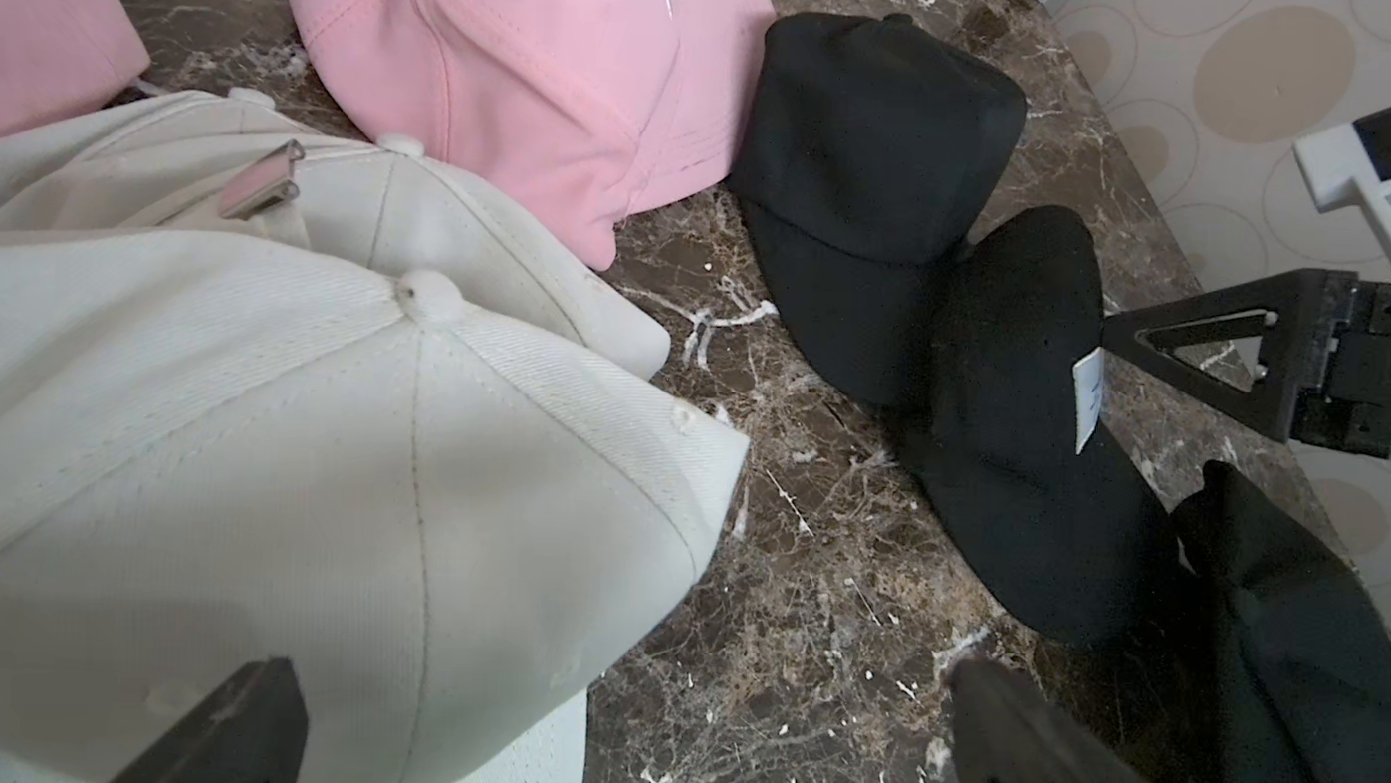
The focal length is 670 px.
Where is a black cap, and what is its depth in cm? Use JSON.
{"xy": [883, 130], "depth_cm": 34.2}
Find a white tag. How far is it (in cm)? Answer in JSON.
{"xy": [1089, 371], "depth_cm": 31.7}
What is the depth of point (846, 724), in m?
0.28
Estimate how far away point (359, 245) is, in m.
0.19
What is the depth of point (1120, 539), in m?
0.36
